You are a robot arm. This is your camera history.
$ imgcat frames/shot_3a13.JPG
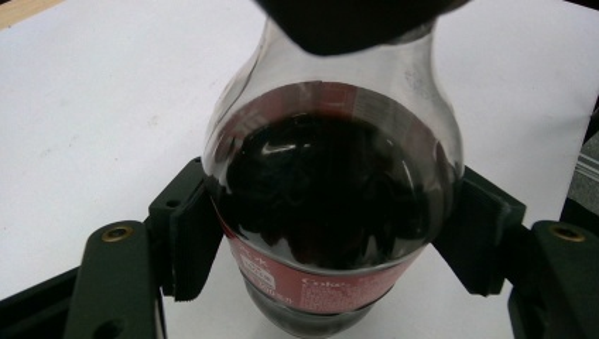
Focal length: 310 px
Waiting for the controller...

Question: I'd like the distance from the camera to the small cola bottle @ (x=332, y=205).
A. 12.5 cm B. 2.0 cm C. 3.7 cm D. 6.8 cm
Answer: D. 6.8 cm

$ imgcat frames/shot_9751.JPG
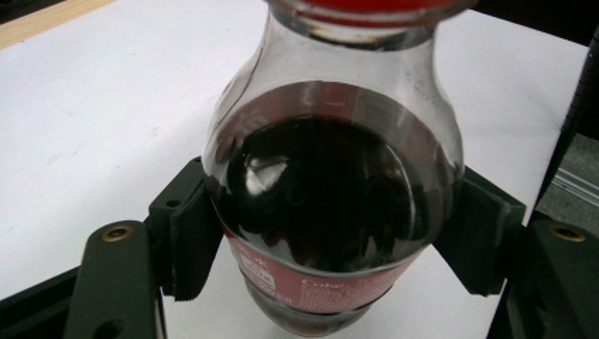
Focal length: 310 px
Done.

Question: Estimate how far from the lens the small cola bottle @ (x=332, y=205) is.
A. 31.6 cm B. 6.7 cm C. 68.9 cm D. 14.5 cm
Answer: B. 6.7 cm

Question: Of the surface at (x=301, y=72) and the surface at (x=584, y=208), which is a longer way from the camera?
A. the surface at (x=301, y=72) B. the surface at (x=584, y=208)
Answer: B. the surface at (x=584, y=208)

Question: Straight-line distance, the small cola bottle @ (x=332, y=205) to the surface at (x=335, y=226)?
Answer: 0.5 cm

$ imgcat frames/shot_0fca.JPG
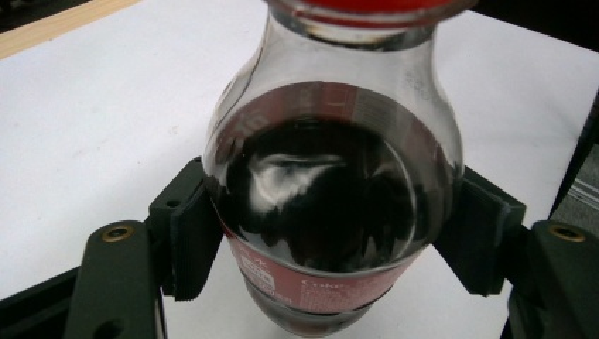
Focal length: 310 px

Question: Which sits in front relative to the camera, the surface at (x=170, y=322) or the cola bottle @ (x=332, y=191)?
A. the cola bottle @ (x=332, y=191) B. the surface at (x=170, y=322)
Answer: A. the cola bottle @ (x=332, y=191)

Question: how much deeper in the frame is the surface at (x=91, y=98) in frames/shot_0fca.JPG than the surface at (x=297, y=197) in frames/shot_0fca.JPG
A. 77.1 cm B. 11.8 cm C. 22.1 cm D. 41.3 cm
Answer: C. 22.1 cm

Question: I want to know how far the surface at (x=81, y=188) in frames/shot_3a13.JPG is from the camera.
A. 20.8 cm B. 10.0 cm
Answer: A. 20.8 cm

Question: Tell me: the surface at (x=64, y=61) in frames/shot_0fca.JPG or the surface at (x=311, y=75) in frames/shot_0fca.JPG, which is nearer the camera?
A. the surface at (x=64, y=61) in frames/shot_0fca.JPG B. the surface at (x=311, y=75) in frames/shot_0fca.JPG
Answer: B. the surface at (x=311, y=75) in frames/shot_0fca.JPG

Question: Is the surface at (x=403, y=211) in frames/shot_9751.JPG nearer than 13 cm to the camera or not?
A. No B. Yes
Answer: B. Yes

